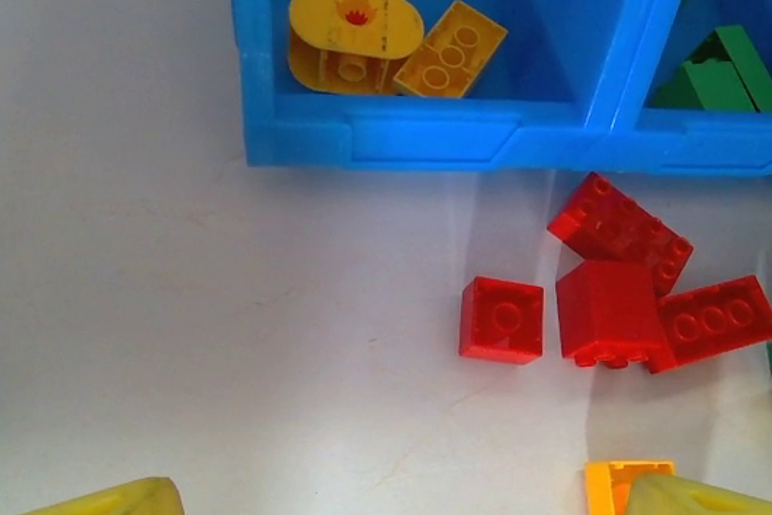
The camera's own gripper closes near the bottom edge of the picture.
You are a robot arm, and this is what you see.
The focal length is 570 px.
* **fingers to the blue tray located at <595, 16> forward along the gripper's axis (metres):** 0.186
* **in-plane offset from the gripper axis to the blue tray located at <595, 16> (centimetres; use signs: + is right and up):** 7.8, 7.3
